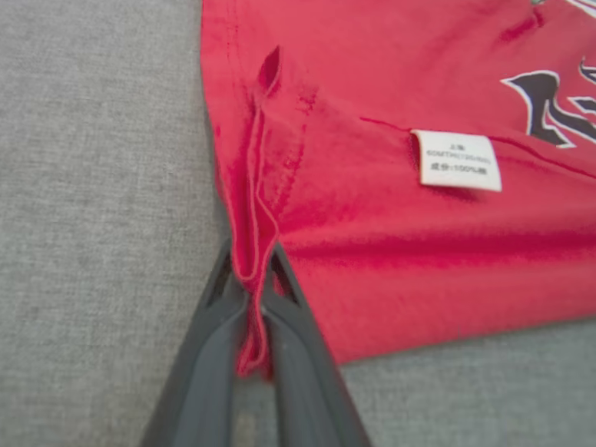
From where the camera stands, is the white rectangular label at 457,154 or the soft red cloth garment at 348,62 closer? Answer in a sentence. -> Weighing the white rectangular label at 457,154 against the soft red cloth garment at 348,62 for camera distance, the nearer is the white rectangular label.
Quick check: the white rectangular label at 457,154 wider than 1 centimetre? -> Yes.
